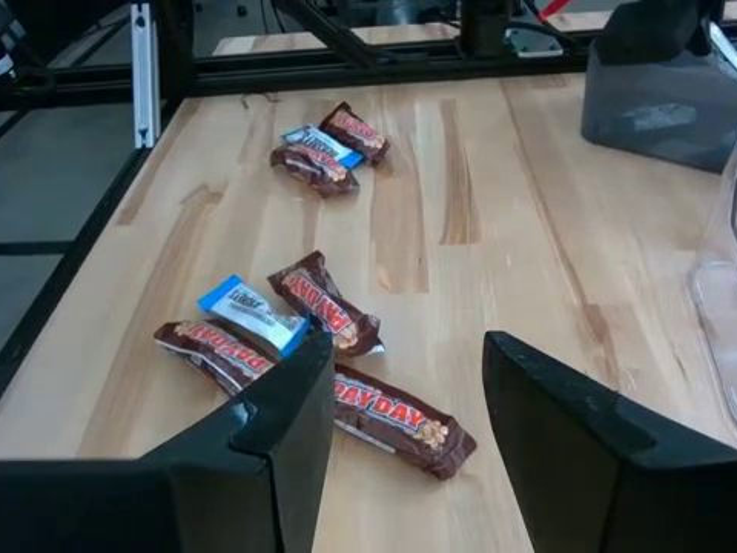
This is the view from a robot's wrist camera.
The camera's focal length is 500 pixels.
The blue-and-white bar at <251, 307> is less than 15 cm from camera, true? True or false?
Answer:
false
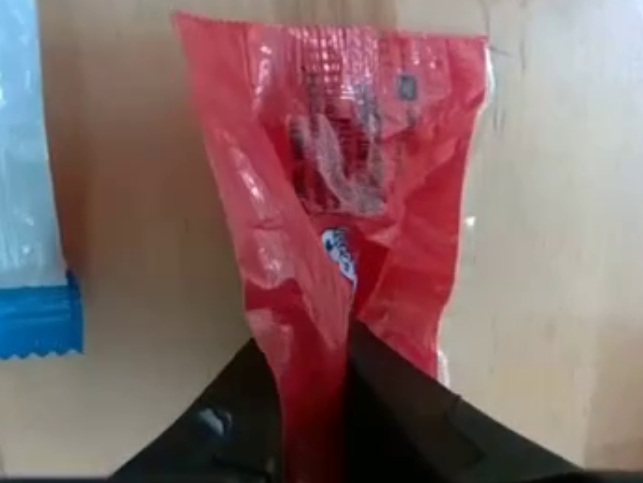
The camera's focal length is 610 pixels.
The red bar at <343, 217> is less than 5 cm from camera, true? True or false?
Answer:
false
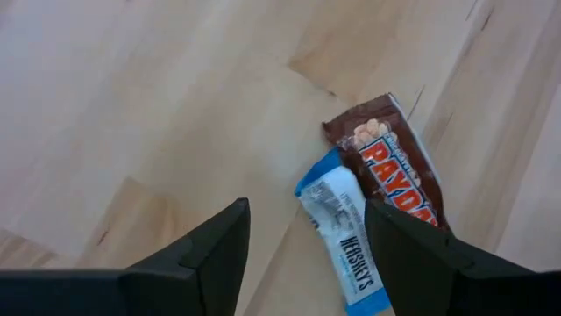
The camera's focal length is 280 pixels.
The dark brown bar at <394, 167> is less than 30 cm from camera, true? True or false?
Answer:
true
